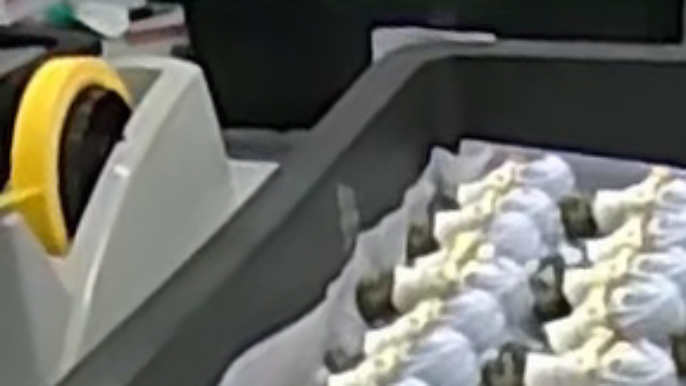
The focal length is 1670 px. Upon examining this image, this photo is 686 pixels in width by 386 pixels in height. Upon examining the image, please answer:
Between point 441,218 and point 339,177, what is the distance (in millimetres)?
73

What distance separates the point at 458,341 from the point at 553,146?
0.192 m

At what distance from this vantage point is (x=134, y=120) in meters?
0.772

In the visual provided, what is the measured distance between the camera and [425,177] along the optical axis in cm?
72.2

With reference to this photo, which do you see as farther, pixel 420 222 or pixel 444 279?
pixel 420 222

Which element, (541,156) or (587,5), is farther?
(587,5)

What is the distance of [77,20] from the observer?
1.215 meters

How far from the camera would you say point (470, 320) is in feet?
1.900

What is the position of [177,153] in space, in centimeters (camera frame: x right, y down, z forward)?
(-7.6, -1.8, 77.7)

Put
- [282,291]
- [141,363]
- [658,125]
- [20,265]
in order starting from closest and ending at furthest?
[141,363] < [282,291] < [20,265] < [658,125]

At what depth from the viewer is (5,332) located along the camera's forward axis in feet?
2.168

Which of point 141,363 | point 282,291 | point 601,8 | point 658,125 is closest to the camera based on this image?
point 141,363

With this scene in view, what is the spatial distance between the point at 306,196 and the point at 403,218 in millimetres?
89

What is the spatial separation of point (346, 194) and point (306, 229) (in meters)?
0.042

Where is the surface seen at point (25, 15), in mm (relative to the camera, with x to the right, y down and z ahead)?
(-225, -126, 1200)

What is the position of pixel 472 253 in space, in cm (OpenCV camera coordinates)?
(4.9, 2.3, 62.6)

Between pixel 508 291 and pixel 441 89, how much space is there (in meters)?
0.142

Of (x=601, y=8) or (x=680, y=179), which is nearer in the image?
(x=680, y=179)

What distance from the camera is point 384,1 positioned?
1.003m

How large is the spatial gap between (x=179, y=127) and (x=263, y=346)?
0.848 ft

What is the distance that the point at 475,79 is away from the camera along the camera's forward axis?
0.724 metres

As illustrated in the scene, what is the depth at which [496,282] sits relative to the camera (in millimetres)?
602

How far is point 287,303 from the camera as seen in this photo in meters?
0.565
